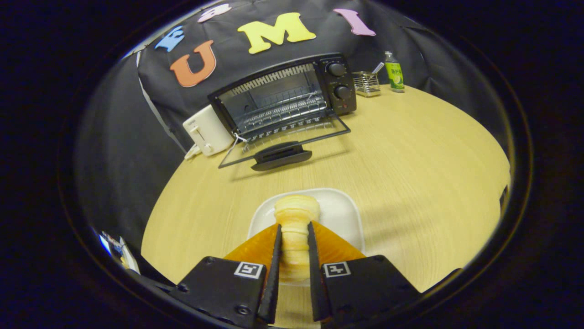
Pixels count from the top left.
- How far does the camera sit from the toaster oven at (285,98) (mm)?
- 460 mm.
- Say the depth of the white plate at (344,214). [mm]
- 168 mm.
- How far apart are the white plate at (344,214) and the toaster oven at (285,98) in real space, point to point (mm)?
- 463 mm.
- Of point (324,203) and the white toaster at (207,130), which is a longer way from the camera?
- The white toaster at (207,130).
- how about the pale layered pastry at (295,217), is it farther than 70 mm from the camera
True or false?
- True.
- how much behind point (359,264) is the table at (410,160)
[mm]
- 123 mm.
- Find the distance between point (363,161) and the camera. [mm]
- 218 mm.
